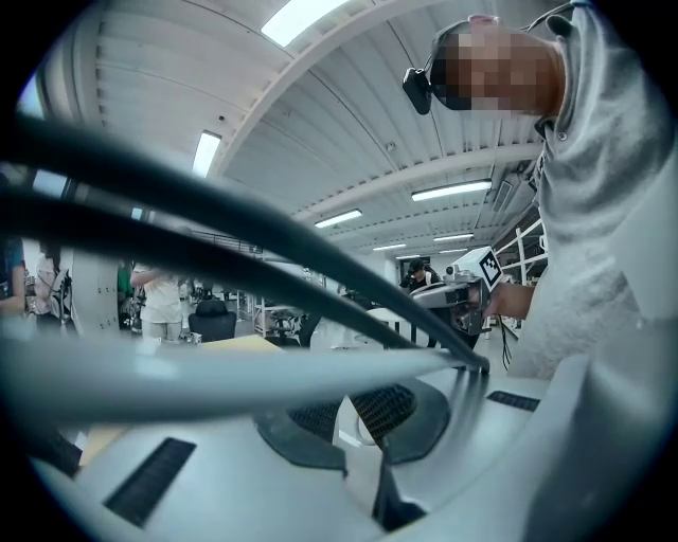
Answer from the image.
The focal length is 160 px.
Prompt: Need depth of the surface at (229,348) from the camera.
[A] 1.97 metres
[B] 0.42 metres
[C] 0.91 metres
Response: [C]

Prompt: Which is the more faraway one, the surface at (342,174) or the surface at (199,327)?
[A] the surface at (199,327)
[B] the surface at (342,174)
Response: [B]

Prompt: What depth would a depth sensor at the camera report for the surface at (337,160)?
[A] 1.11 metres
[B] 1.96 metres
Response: [B]

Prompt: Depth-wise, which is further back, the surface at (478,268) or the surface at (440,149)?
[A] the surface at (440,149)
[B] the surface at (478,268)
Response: [A]

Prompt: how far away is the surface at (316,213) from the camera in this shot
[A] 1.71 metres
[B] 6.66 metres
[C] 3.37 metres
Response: [C]

